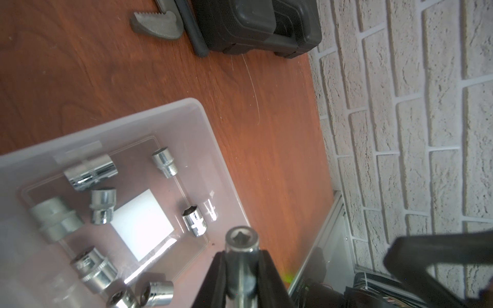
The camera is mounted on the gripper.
Along its longest axis, how long is the chrome socket at (98, 273)?
=> About 3.0 cm.
Estimate the distance that separates the chrome socket at (98, 273) and the black tool case at (291, 23).
=> About 35.3 cm.
